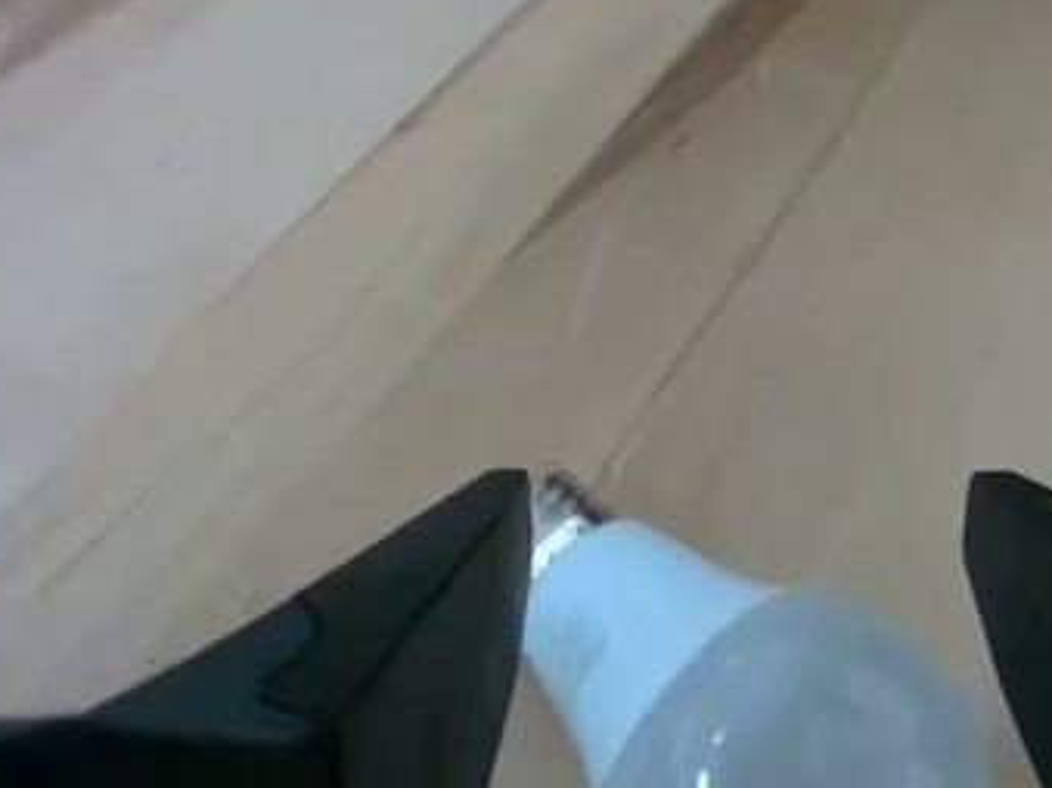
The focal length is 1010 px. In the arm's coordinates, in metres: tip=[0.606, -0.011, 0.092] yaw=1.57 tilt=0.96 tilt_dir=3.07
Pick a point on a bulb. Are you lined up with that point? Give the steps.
Bulb: at (771, 727)
Where the gripper would land if lowered vertically: (706, 628)
Gap right in the picture ≈ 0.009 m
Gap up in the picture ≈ -0.013 m
Picture right, in the arm's axes = (cos(yaw), sin(yaw)) = (cos(1.57), sin(1.57)) = (0.001, 1.000)
Picture up, in the arm's axes = (-sin(yaw), cos(yaw)) = (-1.000, 0.001)
Move = gap right · picture right + gap up · picture up = 0.009 · (0.001, 1.000) + (-0.013) · (-1.000, 0.001) = (0.013, 0.009) m
New position = tip + move = (0.606, -0.011) + (0.013, 0.009) = (0.619, -0.002) m
Length of the move = √(0.013² + 0.009²) = 0.016 m
Lined up (within 0.02 m)? 0.016 < 0.02, so yes
